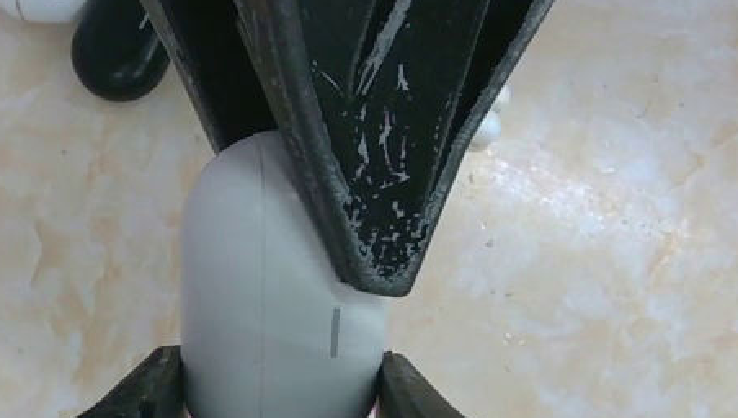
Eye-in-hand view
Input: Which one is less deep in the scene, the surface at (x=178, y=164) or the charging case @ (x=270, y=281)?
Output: the charging case @ (x=270, y=281)
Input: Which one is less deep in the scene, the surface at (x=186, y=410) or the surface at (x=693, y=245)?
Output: the surface at (x=186, y=410)
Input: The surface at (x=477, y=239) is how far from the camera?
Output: approximately 30.5 centimetres
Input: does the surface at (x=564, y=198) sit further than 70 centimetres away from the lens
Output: no
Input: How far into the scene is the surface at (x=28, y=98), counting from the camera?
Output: approximately 29.2 centimetres
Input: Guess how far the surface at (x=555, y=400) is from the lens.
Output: approximately 29.7 centimetres
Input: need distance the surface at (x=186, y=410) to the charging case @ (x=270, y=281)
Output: approximately 3.7 centimetres
